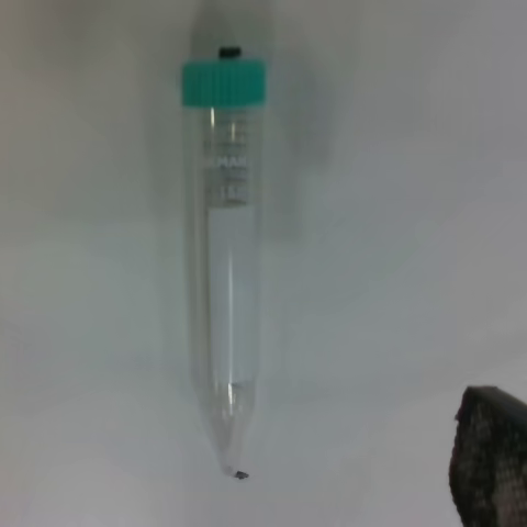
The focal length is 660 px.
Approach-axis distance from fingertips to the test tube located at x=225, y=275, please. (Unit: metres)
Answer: ~0.082 metres.
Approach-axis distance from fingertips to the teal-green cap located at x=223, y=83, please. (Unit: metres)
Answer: ~0.076 metres.
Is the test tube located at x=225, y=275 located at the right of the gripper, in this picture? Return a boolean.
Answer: True
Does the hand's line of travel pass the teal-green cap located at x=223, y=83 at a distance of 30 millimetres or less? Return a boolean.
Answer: False
